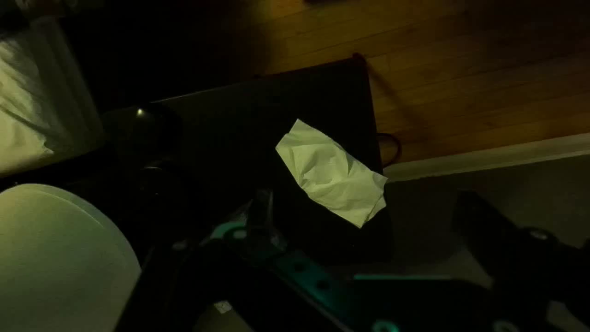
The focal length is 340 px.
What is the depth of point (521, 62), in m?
1.06
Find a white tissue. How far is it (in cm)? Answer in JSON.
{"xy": [337, 180], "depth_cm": 61.2}
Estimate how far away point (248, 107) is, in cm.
61.5
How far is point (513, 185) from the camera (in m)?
1.05
